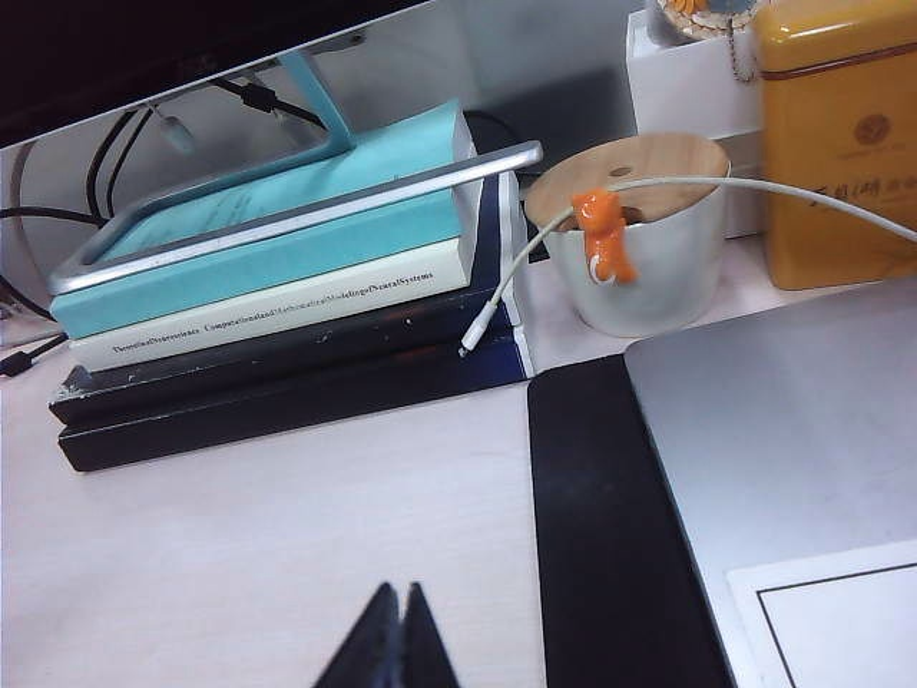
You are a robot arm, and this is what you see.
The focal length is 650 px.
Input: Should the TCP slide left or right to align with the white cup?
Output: right
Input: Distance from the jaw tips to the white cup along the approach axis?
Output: approximately 23.5 cm
